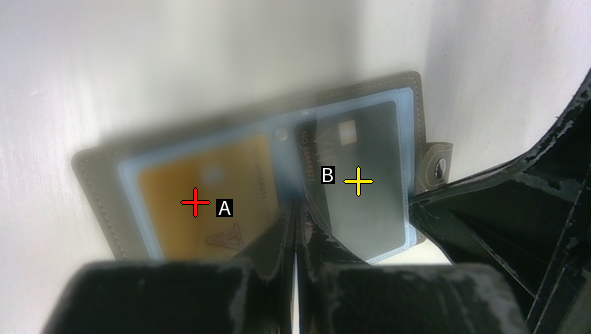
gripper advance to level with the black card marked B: 1.0 cm
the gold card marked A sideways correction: left: 4.2 cm
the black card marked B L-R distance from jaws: right: 3.1 cm
